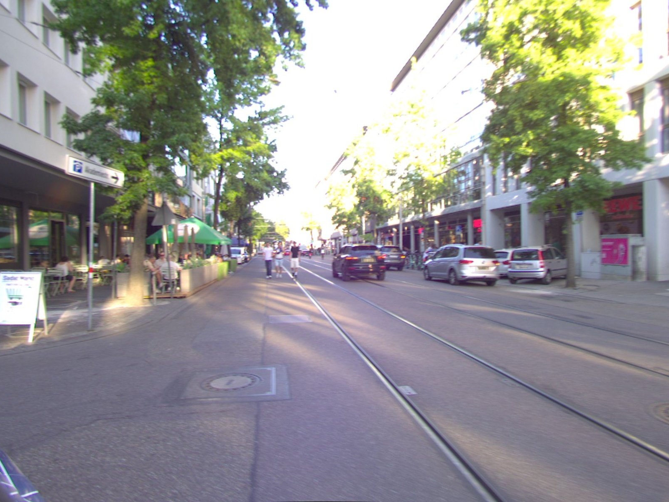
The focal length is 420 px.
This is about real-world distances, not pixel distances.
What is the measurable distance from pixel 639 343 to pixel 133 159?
36.9ft

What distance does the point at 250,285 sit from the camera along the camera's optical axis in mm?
18758

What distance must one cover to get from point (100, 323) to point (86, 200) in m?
9.57

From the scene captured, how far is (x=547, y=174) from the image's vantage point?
15.1m

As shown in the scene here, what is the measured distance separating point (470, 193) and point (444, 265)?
616 inches

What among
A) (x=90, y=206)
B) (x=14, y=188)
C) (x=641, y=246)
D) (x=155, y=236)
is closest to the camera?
(x=14, y=188)

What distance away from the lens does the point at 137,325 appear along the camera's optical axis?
905cm

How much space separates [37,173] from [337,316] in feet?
28.3

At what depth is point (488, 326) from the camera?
8.21 metres

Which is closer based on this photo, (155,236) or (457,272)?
(457,272)

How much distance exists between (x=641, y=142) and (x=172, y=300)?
1675 cm

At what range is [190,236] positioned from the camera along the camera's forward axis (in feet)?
65.2

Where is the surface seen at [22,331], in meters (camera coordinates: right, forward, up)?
(-6.11, 8.06, -1.54)

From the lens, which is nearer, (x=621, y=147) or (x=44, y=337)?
(x=44, y=337)

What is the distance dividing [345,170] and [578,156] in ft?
99.8

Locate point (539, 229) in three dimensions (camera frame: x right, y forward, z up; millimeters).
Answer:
(11627, 23879, 1154)

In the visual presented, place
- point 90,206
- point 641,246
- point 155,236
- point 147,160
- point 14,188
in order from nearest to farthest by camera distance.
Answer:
1. point 147,160
2. point 14,188
3. point 641,246
4. point 90,206
5. point 155,236

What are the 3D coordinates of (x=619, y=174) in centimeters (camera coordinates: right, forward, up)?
(1183, 1759, 310)

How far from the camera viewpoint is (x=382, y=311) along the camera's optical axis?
1046 centimetres

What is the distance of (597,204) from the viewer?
14.9 meters

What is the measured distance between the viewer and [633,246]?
1633cm

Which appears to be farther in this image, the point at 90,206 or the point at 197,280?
the point at 90,206

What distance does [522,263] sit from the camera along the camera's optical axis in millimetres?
17276
